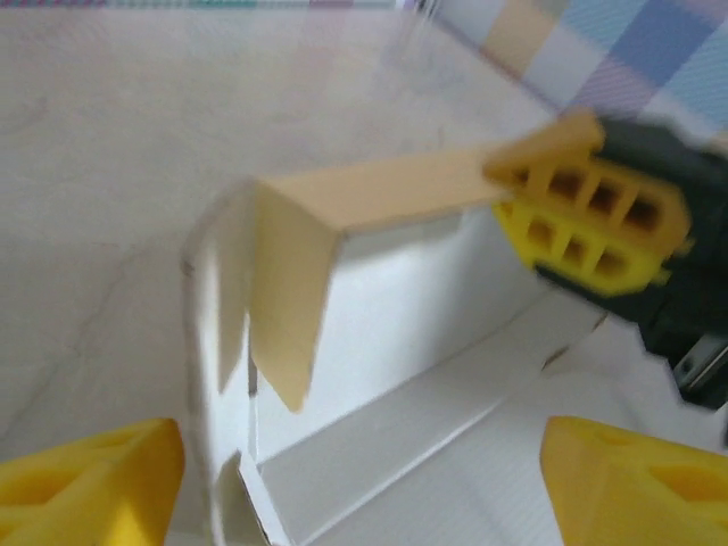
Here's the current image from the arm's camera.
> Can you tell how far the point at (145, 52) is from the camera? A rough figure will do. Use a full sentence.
The z-distance from the camera to the point at (145, 52) is 38 centimetres.
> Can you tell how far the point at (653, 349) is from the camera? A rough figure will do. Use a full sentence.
The z-distance from the camera to the point at (653, 349) is 17 centimetres.
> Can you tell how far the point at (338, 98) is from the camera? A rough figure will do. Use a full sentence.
The z-distance from the camera to the point at (338, 98) is 44 centimetres.
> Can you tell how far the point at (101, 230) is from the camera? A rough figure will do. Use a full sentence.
The z-distance from the camera to the point at (101, 230) is 25 centimetres.
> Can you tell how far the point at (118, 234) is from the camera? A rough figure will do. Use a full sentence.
The z-distance from the camera to the point at (118, 234) is 26 centimetres.
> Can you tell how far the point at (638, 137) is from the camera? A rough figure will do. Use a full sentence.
The z-distance from the camera to the point at (638, 137) is 13 centimetres.
